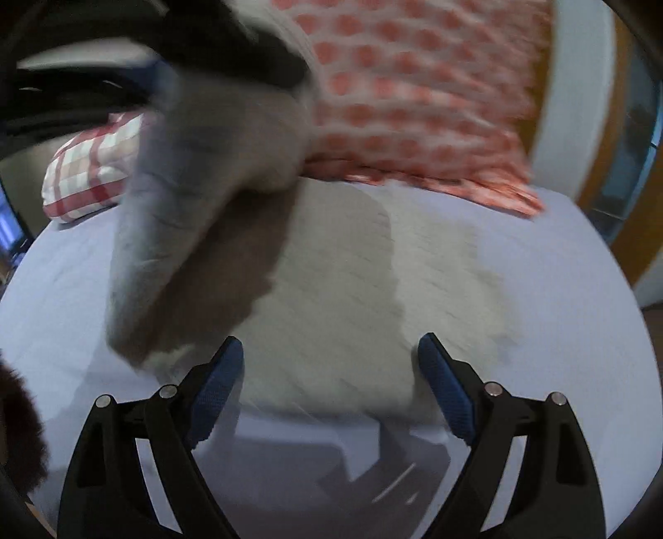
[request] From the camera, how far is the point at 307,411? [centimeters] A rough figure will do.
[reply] ~13 centimeters
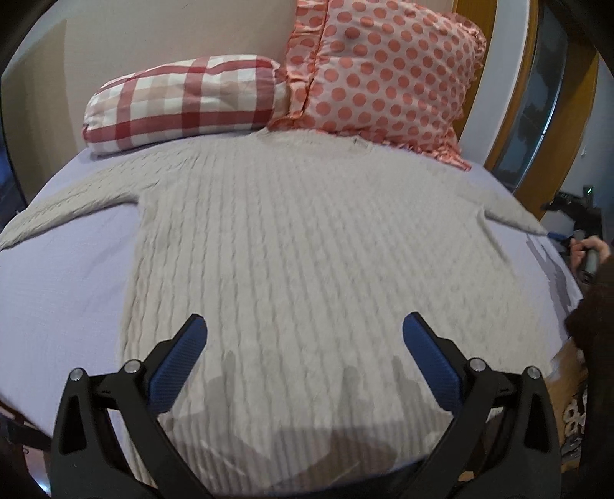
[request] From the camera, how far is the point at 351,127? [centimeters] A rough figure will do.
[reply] ~43 centimeters
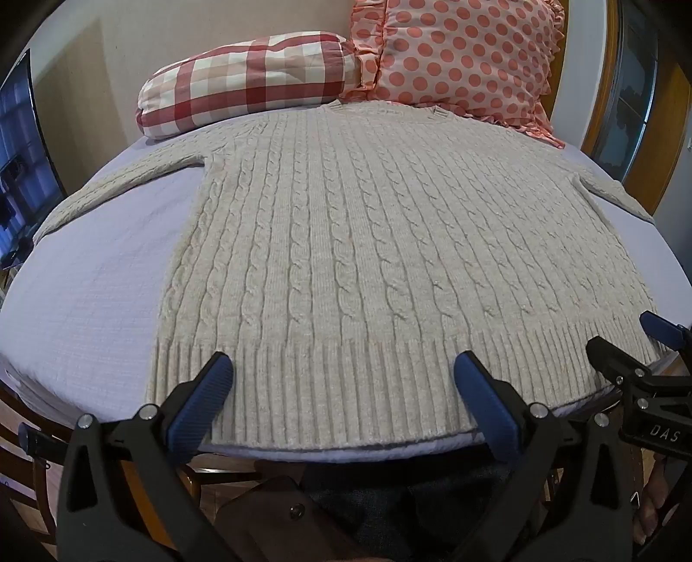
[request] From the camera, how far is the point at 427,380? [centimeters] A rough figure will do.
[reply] ~11 centimeters
